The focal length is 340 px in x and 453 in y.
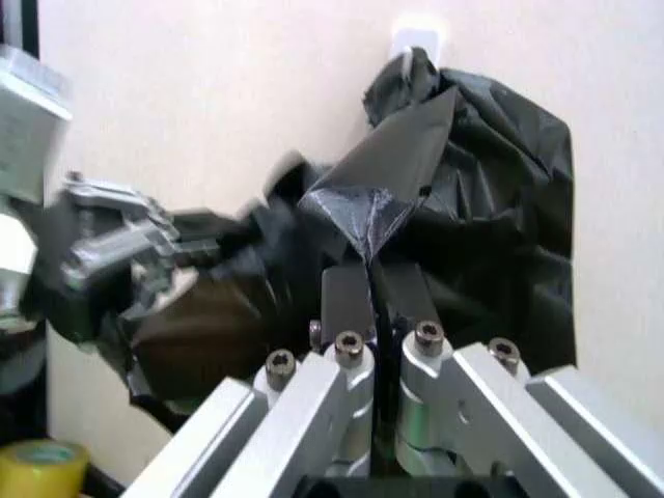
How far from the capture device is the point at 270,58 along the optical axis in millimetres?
380

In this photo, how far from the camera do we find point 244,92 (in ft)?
1.30

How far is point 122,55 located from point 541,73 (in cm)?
50.4

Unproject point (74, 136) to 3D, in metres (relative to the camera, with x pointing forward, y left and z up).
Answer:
(0.514, 0.393, 0.131)

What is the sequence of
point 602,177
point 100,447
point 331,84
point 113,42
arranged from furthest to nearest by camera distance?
point 100,447 > point 113,42 > point 331,84 > point 602,177

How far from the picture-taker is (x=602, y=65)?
26.9 cm

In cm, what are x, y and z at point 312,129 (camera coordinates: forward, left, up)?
(37.0, 1.8, 9.9)

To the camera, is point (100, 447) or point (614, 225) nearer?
point (614, 225)

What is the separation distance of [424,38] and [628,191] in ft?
0.64

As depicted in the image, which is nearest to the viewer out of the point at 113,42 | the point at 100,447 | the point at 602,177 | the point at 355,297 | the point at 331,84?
the point at 355,297

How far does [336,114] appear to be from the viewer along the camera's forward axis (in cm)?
35.9

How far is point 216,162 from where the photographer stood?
42.3cm

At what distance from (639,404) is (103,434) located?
0.73 m

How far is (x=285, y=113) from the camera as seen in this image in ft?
1.25

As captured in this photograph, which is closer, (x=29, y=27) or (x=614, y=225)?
(x=614, y=225)

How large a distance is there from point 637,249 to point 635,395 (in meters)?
0.10

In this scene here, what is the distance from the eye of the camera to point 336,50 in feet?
1.15

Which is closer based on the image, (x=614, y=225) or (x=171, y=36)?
(x=614, y=225)

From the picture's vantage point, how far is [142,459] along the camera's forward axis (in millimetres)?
563

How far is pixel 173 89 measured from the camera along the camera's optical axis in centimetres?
43.5

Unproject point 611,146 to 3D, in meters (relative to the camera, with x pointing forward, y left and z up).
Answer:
(0.273, -0.230, 0.063)

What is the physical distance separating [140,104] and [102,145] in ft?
0.30

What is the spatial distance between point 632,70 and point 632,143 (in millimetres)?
43
